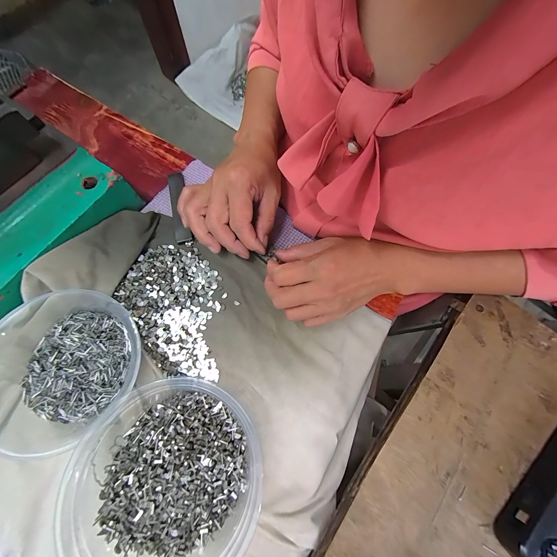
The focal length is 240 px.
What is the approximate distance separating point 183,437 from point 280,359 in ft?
0.330

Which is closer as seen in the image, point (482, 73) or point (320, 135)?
point (482, 73)

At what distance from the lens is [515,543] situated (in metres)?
0.162

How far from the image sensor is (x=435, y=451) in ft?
0.634

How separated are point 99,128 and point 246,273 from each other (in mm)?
298

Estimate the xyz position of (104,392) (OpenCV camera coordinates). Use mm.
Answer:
(-151, 99, 208)

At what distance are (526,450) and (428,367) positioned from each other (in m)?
0.094

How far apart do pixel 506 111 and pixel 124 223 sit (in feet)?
0.995

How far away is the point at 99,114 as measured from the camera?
333 millimetres

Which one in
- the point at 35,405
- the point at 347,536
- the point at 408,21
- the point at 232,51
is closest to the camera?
the point at 408,21

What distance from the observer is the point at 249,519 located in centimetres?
16.0

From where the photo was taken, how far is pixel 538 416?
0.676 feet

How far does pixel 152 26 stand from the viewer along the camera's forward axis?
42.99 inches

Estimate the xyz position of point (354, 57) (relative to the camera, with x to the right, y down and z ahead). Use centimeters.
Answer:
(4.7, -13.8, 14.8)

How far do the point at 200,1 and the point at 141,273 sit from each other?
1.530 m

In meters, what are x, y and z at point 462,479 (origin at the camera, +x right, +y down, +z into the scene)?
(0.145, 0.159, 0.187)

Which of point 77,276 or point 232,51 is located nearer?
point 77,276

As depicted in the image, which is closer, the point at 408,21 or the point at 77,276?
the point at 408,21

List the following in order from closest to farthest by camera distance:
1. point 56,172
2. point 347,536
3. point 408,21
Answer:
point 408,21
point 347,536
point 56,172

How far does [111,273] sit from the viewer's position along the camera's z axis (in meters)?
0.242

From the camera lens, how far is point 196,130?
126.1cm

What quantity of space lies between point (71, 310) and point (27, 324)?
0.039 m

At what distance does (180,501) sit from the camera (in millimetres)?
172
